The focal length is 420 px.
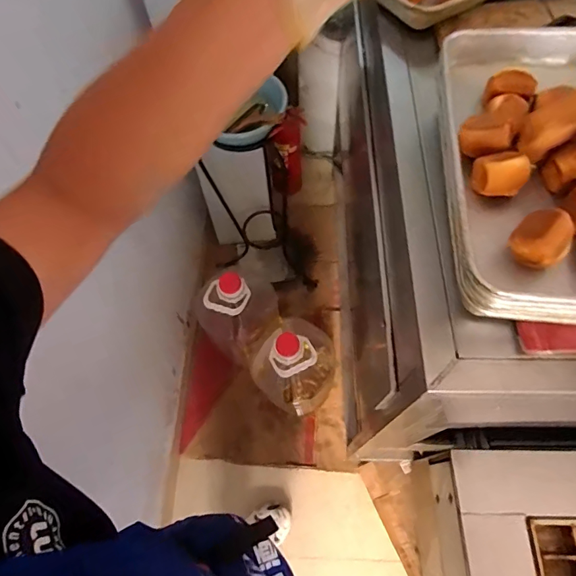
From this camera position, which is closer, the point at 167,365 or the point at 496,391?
the point at 496,391

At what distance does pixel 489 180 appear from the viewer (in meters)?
0.475

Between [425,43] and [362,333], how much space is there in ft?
3.324

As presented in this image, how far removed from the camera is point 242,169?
4.545 ft

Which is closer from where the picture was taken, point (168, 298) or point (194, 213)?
point (168, 298)

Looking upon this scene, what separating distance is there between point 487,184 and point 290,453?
3.779 ft

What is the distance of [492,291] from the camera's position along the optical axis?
409 mm

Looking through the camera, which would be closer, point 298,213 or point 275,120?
point 275,120

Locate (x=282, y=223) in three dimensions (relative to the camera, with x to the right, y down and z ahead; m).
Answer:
(-0.023, -0.262, 1.682)

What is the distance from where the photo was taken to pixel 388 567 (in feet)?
4.136

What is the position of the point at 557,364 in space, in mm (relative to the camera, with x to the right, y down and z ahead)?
(305, 86, 471)

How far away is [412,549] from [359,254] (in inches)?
39.39

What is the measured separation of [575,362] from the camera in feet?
1.541

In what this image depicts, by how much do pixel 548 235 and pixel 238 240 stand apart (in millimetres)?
1399

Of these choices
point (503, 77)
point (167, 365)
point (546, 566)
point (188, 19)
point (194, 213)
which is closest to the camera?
point (188, 19)

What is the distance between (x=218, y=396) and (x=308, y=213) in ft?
2.937

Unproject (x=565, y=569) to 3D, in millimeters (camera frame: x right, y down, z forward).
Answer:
(440, 446, 661)

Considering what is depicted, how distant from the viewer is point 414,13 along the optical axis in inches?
27.09

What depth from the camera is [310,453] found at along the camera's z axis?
4.535 feet

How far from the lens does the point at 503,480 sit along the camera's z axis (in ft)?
2.353

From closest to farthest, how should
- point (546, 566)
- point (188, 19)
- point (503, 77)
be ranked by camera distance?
point (188, 19) < point (503, 77) < point (546, 566)

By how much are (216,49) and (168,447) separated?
3.916 feet

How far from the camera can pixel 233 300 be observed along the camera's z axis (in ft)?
3.844
